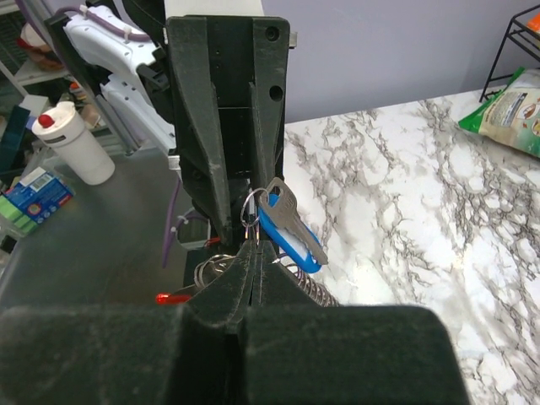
**Question:** What distance is there between the surface at 353,285 and the surface at 495,130?
**Answer:** My estimate is 14.8in.

**Question:** Which has the larger distance to the camera, the surface at 272,259 or the surface at 495,130?
**Answer:** The surface at 495,130 is farther.

**Question:** What distance is the surface at 289,152 from the camera at?
**Answer:** 27.5in, roughly.

**Question:** Please report the distance between the lens and the surface at 280,110.
**Answer:** 7.1in or so.

**Question:** So how far away from us is the surface at 207,146 in this picture?
**Answer:** The depth is 6.5in.

**Question:** The surface at 353,285 is how far from the camera?
**Answer:** The surface at 353,285 sits about 19.7in away.

**Question:** Report the depth value at the surface at 388,190.
**Answer:** 23.4in, roughly.

